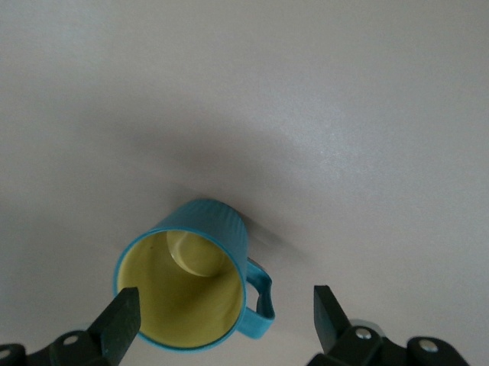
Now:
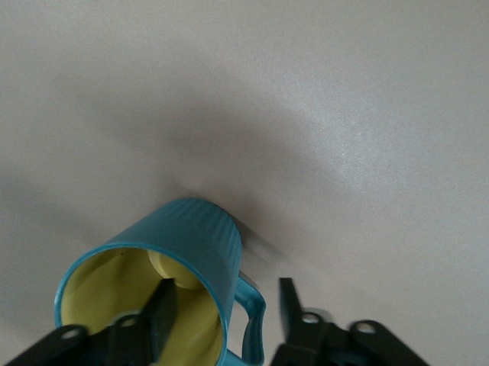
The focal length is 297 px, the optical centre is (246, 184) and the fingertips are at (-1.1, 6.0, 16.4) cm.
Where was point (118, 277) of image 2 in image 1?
[150, 267]
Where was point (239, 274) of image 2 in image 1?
[247, 260]
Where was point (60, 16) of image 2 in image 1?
[85, 61]
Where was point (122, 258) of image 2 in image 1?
[152, 252]
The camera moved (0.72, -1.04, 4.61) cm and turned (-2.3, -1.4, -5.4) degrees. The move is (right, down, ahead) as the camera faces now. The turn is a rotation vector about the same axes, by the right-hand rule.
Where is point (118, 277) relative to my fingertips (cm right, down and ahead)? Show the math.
In image 1: (150, 267)
Lens distortion: small
With the camera's turn undone = (150, 267) rotated by (2.3, 1.4, 5.4) degrees = (152, 245)
Parallax in x = 152 - 118 = 34 px
Pixels from centre = 152 - 246 = -94 px
Depth = (focal length * move right - pixels from centre * move ahead) / parallax = (297 * 0.72 - (-94) * 4.61) / 34 = (213.84 - (-433.34)) / 34 = 647.18 / 34 = 19.0 cm
Right of the camera ≈ -8.3 cm
Down from the camera ≈ 6.1 cm
From the fingertips = (right, down, depth) - fingertips = (-8.3, 6.1, 19.0) - (-1.1, 6.0, 16.4) = (-7.2, 0.1, 2.6) cm
Between the fingers? no
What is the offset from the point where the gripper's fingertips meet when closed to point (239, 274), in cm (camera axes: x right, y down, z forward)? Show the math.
In image 1: (247, 260)
Lens distortion: small
With the camera's turn undone = (247, 260) rotated by (2.3, 1.4, 5.4) degrees = (248, 248)
Parallax in y = 248 - 274 = -26 px
Pixels from centre = 248 - 184 = 64 px
Depth = (focal length * move down - pixels from centre * move ahead) / parallax = (297 * (-1.04) - 64 * 4.61) / (-26) = (-308.88 - 295.04) / (-26) = -603.92 / (-26) = 23.2 cm
Right of the camera = (x - centre x) * depth / focal length = (239 - 246) * 23.2 / 297 = -0.5 cm
Down from the camera = (y - centre y) * depth / focal length = (274 - 184) * 23.2 / 297 = 7.0 cm
From the fingertips = (right, down, depth) - fingertips = (-0.5, 7.0, 23.2) - (-1.1, 6.0, 16.4) = (0.6, 1.0, 6.8) cm
Between the fingers? no
